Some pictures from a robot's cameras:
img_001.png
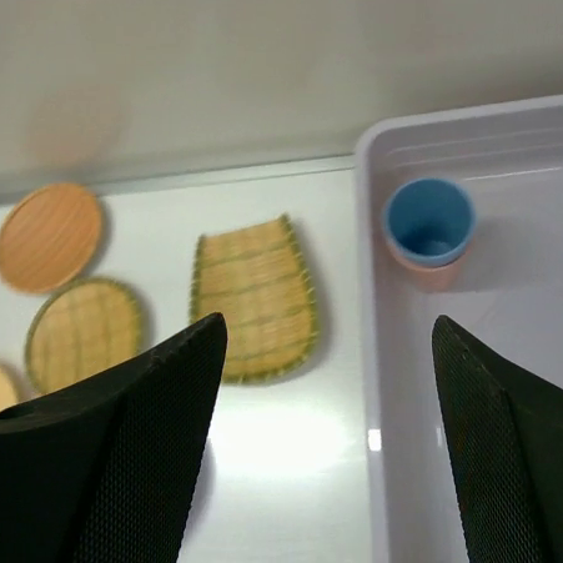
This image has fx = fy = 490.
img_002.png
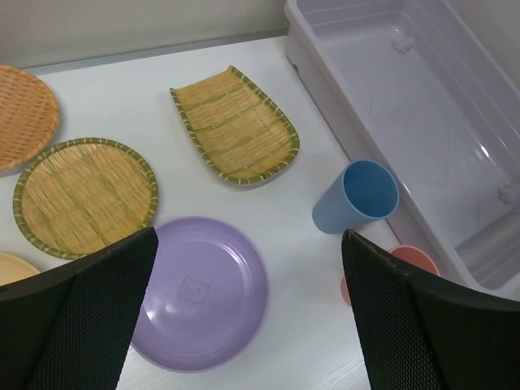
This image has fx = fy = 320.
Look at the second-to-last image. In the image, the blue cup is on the right.
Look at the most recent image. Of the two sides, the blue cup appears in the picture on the right.
